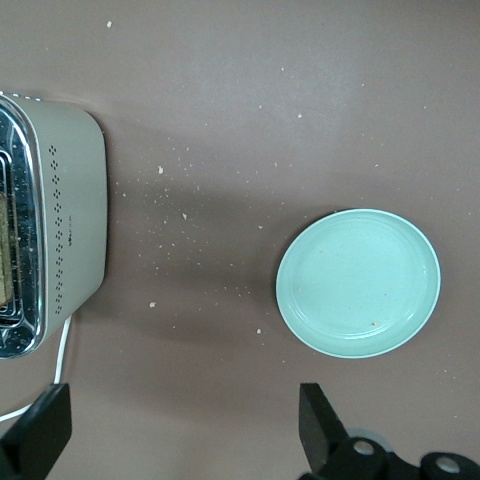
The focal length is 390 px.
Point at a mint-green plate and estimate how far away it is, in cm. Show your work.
Location: (360, 277)
Endpoints: (277, 283), (439, 283)
Size in the image = 439 − 277 = 162 px
Physical size ≈ 19.9 cm
Distance = focal length × physical size ÷ size in the image = 390 × 19.9 ÷ 162 = 47.9 cm
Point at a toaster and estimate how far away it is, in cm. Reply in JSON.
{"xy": [35, 147], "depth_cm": 32.3}
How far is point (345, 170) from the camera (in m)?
0.469
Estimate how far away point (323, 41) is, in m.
0.434
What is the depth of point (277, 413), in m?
0.569
